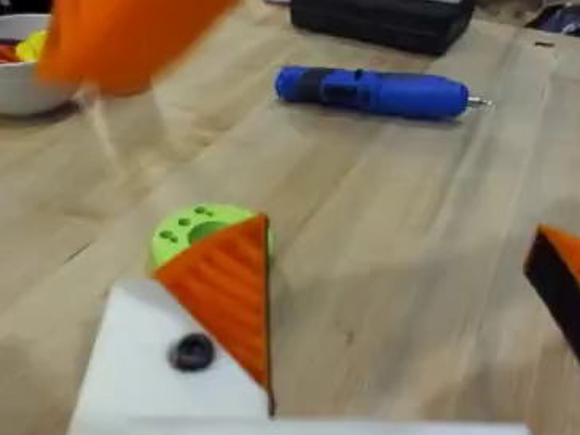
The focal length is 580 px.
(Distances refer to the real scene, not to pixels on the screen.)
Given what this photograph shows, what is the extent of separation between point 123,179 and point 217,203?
0.093 metres

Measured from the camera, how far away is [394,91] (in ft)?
2.004

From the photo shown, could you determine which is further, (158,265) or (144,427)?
(158,265)

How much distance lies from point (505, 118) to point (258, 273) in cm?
55.6

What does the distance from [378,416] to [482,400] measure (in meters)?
0.064

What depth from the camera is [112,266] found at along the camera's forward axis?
0.419 meters

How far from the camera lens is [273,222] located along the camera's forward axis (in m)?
0.472

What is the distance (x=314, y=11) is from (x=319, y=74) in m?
0.235

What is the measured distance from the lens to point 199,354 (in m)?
0.132

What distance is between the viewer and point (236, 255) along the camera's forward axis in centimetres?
16.8

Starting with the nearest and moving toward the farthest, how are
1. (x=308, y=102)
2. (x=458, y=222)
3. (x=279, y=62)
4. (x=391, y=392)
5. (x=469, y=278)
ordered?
(x=391, y=392)
(x=469, y=278)
(x=458, y=222)
(x=308, y=102)
(x=279, y=62)

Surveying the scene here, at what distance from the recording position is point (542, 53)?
81.7 centimetres

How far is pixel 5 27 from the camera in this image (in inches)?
25.19

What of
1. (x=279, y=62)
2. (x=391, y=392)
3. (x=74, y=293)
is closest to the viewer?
(x=391, y=392)

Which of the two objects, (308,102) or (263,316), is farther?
(308,102)

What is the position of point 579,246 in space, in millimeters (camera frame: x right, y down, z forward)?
(88, 9, 180)

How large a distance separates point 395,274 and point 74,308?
0.228 meters

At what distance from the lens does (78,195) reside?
1.607 feet

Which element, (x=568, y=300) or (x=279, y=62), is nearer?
(x=568, y=300)

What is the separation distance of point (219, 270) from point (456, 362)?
0.250 metres

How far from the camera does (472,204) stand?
0.509 metres

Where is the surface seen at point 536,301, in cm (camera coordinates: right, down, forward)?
(17.2, 5.9, 41.6)

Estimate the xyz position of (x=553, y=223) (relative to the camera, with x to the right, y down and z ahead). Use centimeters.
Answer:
(21.8, 0.5, 49.2)
